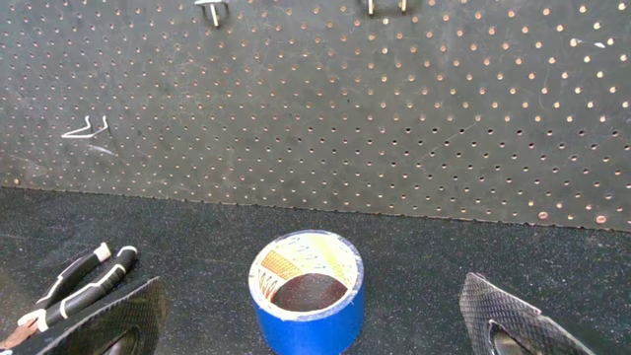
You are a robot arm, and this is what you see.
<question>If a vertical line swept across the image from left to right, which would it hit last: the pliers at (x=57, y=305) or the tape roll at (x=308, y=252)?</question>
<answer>the tape roll</answer>
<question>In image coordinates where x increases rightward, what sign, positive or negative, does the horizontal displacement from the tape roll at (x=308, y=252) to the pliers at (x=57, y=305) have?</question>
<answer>negative</answer>
